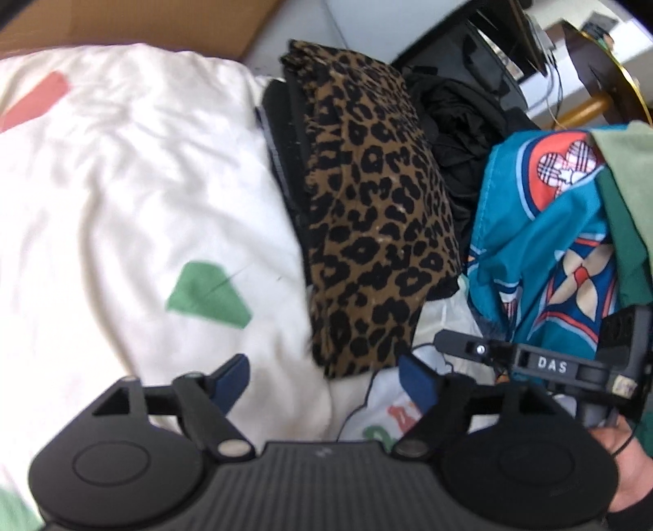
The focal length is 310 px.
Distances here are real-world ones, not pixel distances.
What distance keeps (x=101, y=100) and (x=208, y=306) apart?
20.6cm

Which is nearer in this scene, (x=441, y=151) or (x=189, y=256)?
(x=189, y=256)

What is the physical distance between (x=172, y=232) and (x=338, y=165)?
0.449 feet

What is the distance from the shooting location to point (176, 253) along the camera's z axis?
0.18 metres

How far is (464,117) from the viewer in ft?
1.14

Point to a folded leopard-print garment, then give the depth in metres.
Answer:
(376, 229), 0.241 metres

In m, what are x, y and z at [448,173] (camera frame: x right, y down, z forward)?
(0.185, -0.169, 0.390)

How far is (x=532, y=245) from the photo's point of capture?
1.050 ft

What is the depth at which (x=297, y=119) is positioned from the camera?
0.25m

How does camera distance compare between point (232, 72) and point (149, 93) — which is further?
point (232, 72)

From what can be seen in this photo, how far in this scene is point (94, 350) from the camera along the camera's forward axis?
0.13m

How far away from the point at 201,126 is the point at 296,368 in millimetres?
210

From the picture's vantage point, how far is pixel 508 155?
12.45 inches

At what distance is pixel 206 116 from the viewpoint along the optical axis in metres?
0.22

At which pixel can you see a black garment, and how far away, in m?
(286, 135), 0.240 m

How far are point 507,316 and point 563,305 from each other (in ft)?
0.31

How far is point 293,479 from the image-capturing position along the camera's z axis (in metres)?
0.05

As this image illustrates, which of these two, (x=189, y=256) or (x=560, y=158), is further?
(x=560, y=158)

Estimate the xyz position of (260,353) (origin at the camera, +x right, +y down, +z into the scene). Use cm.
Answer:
(-4.0, 4.1, 19.1)

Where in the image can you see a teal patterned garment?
(551, 245)

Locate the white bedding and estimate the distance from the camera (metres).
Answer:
[123, 204], 0.164 metres
